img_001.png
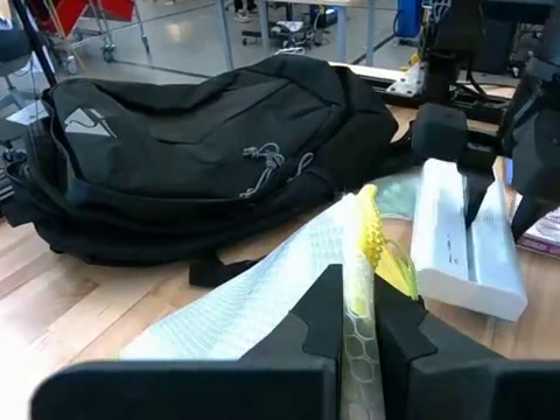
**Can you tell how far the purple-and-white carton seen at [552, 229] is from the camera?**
Roughly 351 millimeters.

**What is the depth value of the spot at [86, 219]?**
Roughly 347 millimeters.

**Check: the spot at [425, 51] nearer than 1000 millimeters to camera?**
Yes.

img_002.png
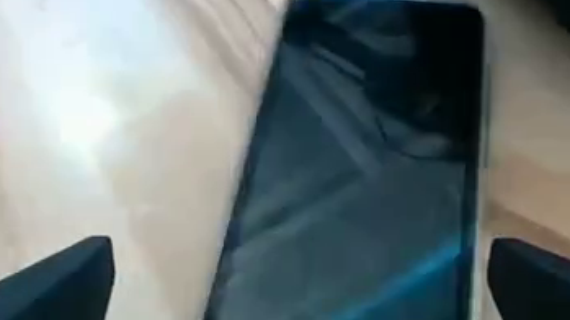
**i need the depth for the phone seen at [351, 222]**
Roughly 159 millimeters.

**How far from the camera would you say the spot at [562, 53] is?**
Roughly 189 millimeters.

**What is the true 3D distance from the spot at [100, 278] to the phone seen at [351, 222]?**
Roughly 81 millimeters.

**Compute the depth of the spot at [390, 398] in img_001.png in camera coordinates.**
Roughly 67 millimeters.

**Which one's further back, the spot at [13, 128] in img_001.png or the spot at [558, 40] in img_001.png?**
The spot at [13, 128] in img_001.png.

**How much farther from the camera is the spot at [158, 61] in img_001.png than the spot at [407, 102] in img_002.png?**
3431 millimeters.

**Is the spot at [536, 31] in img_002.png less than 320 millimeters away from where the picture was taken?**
Yes.

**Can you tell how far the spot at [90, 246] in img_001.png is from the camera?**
Roughly 354 millimeters.

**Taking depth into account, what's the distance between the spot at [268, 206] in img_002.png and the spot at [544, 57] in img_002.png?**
Roughly 111 millimeters.

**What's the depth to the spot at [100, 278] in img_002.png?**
Roughly 99 millimeters.

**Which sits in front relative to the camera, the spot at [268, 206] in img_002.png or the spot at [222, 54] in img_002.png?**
The spot at [268, 206] in img_002.png.

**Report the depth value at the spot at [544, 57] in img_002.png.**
Roughly 190 millimeters.

